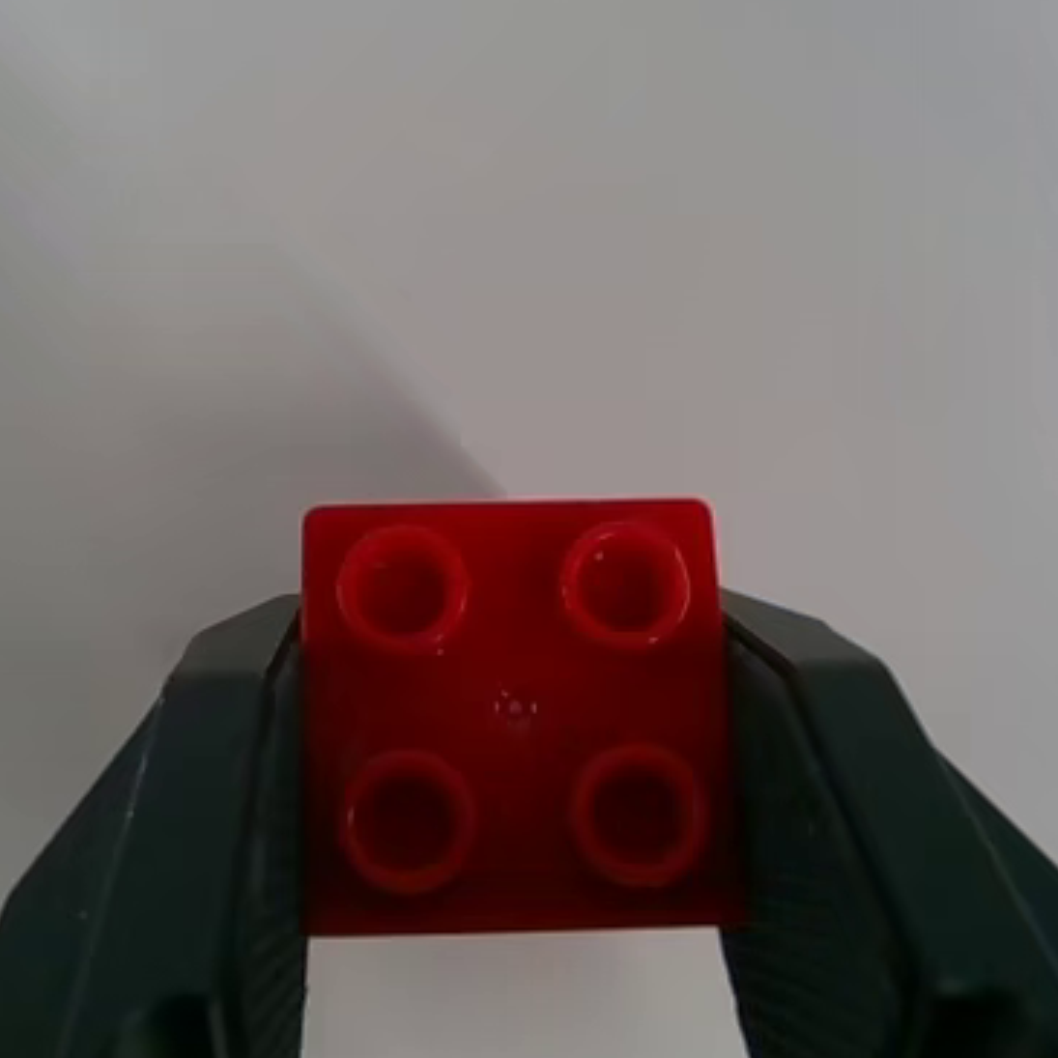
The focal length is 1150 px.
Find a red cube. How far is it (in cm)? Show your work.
Pixel: (514, 656)
Endpoints: (307, 721), (727, 711)
Span in pixels = √((727 − 307)² + (721 − 711)²) = 420 px
True span ≈ 3.0 cm
Depth = focal length × true span / span in pixels = 1150 × 3.0 / 420 = 8.2 cm
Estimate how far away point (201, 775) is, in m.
0.07
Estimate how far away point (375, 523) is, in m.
0.08
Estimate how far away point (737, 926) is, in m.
0.08
